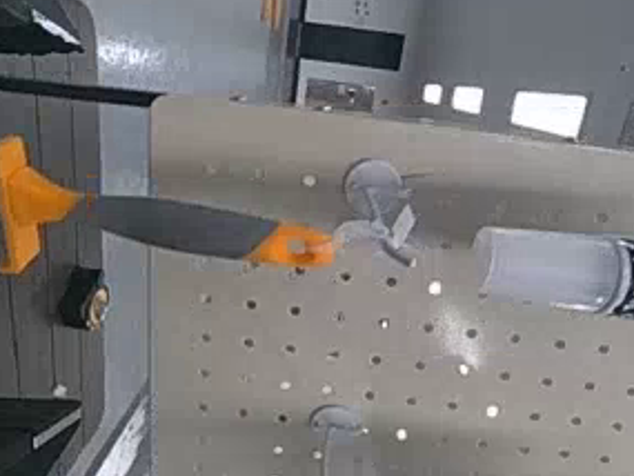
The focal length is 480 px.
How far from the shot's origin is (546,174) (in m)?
0.279

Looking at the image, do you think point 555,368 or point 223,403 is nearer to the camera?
point 555,368

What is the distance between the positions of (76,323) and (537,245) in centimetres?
73.7

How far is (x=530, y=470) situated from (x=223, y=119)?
32.6cm

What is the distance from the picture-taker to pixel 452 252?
0.975 feet

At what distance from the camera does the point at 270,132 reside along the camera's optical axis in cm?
27.8

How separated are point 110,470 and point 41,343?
2109mm

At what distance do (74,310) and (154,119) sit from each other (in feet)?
1.874

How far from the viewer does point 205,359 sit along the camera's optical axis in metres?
0.331

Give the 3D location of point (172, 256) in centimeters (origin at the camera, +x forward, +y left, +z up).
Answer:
(30.7, 9.2, -1.2)

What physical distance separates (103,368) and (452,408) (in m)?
0.761

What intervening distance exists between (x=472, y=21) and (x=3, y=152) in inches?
125.85

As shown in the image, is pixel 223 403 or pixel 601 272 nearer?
pixel 601 272

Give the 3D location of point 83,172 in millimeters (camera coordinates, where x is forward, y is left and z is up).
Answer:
(747, 365, 103)

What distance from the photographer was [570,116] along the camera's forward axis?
3033mm

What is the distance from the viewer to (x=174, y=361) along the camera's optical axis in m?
0.333

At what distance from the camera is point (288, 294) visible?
0.312 meters

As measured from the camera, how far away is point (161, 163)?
0.286 metres

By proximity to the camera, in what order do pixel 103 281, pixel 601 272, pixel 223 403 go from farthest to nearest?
pixel 103 281
pixel 223 403
pixel 601 272

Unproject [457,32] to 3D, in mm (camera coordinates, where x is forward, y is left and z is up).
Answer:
(2954, -857, 1266)

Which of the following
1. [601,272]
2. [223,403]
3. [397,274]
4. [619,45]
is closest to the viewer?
[601,272]

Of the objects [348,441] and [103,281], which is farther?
[103,281]

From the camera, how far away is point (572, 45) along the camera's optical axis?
9.495 ft
